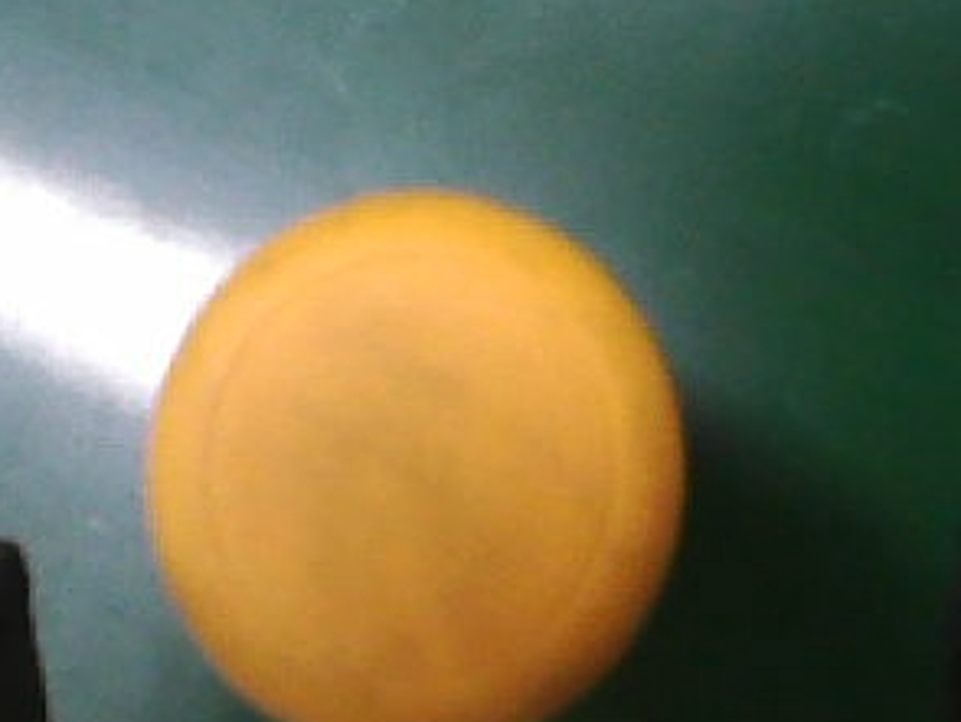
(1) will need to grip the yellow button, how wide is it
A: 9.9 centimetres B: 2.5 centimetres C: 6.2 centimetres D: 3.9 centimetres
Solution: D: 3.9 centimetres
